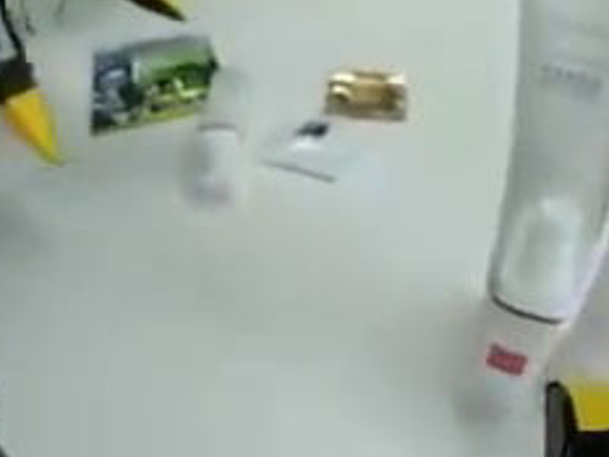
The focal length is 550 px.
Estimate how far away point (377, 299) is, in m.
0.280
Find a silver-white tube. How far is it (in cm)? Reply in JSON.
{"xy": [215, 155], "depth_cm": 36.1}
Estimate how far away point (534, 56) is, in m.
0.172
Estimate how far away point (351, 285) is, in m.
0.288
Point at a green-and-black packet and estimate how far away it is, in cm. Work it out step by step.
Pixel: (152, 77)
Edges: (89, 94), (217, 68)
Span in pixels = √((217 − 89)² + (94 − 68)²) = 131 px
Real span ≈ 12.0 cm
Depth = focal length × real span ÷ span in pixels = 550 × 12.0 ÷ 131 = 50.4 cm
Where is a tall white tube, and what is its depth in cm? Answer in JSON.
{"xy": [571, 134], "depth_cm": 17.5}
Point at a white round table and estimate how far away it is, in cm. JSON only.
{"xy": [226, 356], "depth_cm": 26.0}
